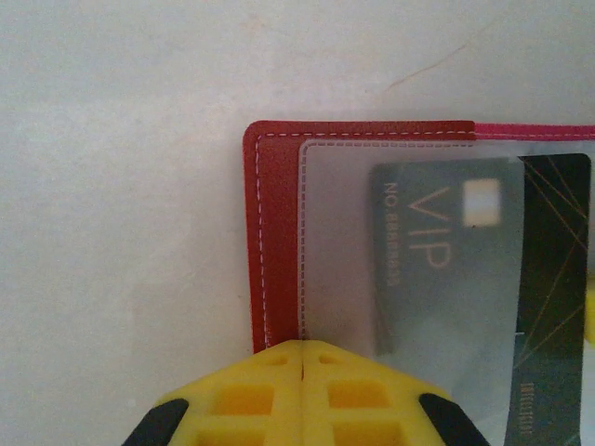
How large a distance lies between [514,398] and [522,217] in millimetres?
50

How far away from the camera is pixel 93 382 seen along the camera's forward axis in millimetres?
88

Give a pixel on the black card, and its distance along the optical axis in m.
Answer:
(553, 279), 0.096 m

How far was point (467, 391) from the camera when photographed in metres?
0.097

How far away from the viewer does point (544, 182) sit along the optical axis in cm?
9.3

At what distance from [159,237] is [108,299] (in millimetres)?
19

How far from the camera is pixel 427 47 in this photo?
94 millimetres

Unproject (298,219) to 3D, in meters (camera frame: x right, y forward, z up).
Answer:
(0.000, 0.088, 0.001)

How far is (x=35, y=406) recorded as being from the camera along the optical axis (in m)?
0.086

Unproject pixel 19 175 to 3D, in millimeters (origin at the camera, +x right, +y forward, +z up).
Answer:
(-63, 82, 11)

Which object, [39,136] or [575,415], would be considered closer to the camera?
[39,136]

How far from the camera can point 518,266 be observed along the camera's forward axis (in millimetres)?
95

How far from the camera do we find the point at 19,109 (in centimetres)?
8.1

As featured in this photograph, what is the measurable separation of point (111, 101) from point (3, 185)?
3.0cm

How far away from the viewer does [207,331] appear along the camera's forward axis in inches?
3.59

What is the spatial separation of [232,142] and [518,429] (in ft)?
0.361
